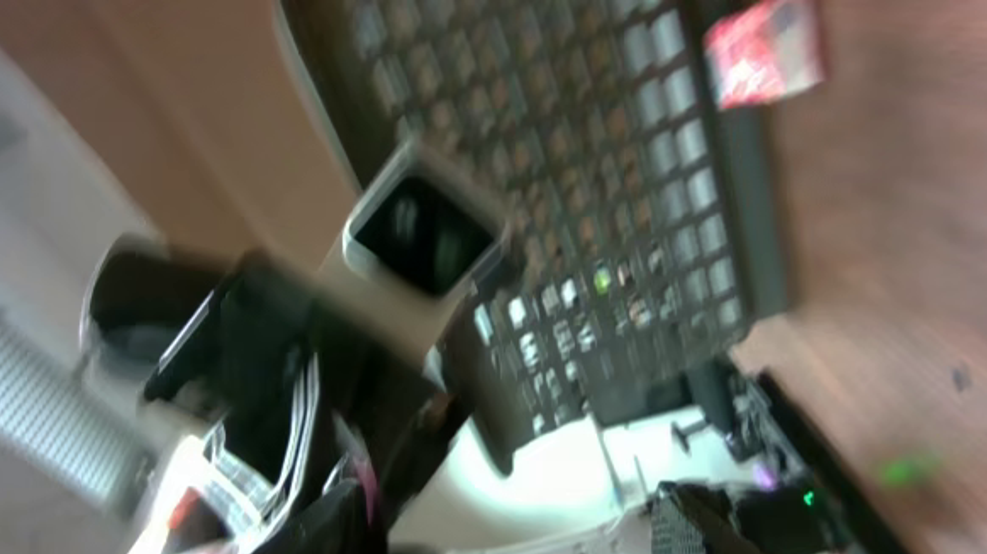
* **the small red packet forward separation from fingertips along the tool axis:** 257 millimetres
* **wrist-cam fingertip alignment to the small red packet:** 135 millimetres to the right; 74 millimetres up
